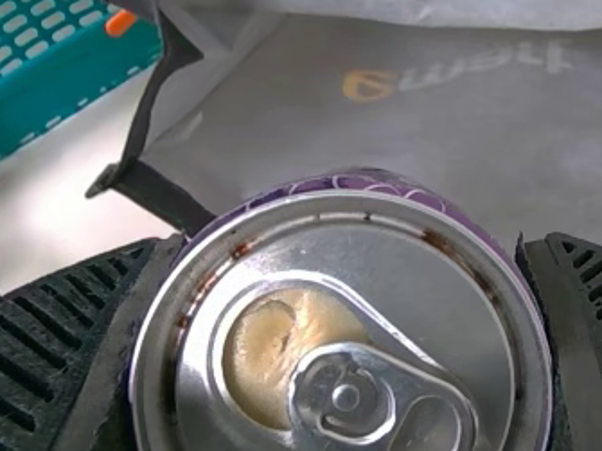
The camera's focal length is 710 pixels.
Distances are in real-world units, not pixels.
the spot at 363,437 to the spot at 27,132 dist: 59.6 centimetres
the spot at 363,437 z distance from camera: 9.0 centimetres
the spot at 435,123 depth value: 45.0 centimetres
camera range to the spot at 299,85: 50.5 centimetres
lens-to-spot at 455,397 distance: 8.8 centimetres
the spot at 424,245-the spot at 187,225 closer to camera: the spot at 424,245
